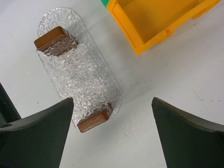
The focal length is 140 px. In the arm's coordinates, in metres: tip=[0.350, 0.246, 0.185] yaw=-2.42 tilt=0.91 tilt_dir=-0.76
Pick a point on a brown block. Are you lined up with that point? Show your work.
Brown block: at (56, 41)
Where the gripper would land if lowered vertically: (121, 93)
Error right in the image ≈ -0.118 m
Error up in the image ≈ 0.099 m
Image right, in the arm's axes = (cos(yaw), sin(yaw)) = (cos(-2.42), sin(-2.42)) = (-0.751, -0.661)
Image up, in the arm's axes = (-sin(yaw), cos(yaw)) = (0.661, -0.751)
Move = error right · image right + error up · image up = -0.118 · (-0.751, -0.661) + 0.099 · (0.661, -0.751) = (0.154, 0.004) m
Target = tip + move = (0.350, 0.246) + (0.154, 0.004) = (0.504, 0.250) m
Distance to move = √(0.154² + 0.004²) = 0.154 m
Lined up (within 0.02 m)? 0.154 ≥ 0.02, so no
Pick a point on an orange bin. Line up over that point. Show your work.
Orange bin: at (154, 21)
Where the gripper would land if lowered vertically: (121, 93)
Error right in the image ≈ 0.074 m
Error up in the image ≈ 0.160 m
Image right, in the arm's axes = (cos(yaw), sin(yaw)) = (cos(-2.42), sin(-2.42)) = (-0.751, -0.661)
Image up, in the arm's axes = (-sin(yaw), cos(yaw)) = (0.661, -0.751)
Move = error right · image right + error up · image up = 0.074 · (-0.751, -0.661) + 0.160 · (0.661, -0.751) = (0.050, -0.169) m
Target = tip + move = (0.350, 0.246) + (0.050, -0.169) = (0.400, 0.077) m
Distance to move = √(0.050² + (-0.169)²) = 0.176 m
Lined up already (within 0.02 m)? 0.176 ≥ 0.02, so no
